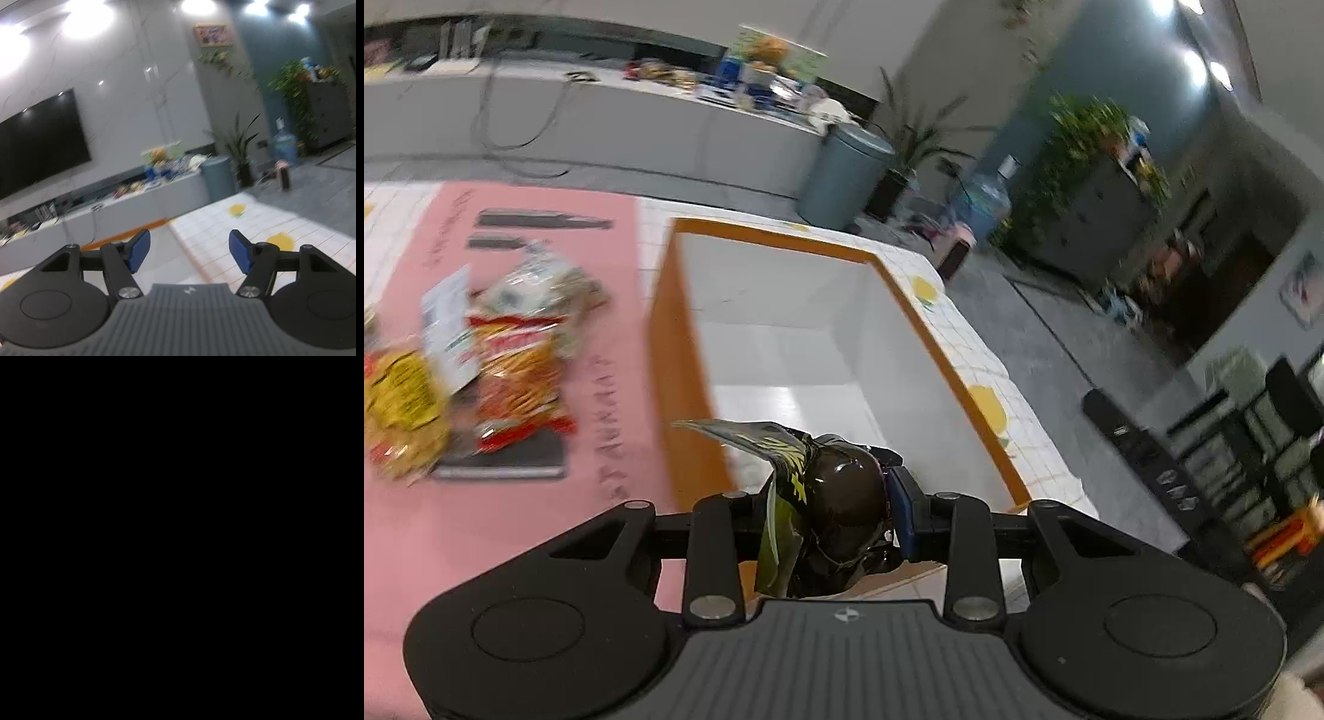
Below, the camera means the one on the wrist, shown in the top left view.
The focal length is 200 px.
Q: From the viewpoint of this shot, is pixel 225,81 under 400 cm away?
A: yes
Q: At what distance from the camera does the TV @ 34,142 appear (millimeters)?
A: 1456
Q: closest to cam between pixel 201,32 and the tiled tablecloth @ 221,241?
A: tiled tablecloth @ 221,241
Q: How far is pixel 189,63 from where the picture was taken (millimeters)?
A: 1832
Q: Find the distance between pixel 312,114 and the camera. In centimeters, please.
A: 198
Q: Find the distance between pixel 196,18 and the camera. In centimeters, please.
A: 179
